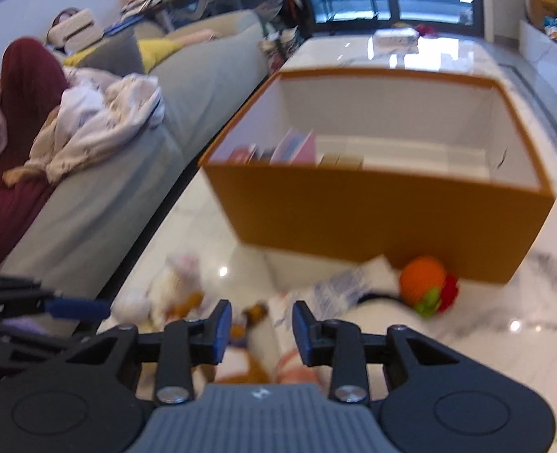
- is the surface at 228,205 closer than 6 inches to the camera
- no
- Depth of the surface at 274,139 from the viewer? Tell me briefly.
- Depth: 15.3 inches.
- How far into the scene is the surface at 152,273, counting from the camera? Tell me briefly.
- 13.7 inches or so.
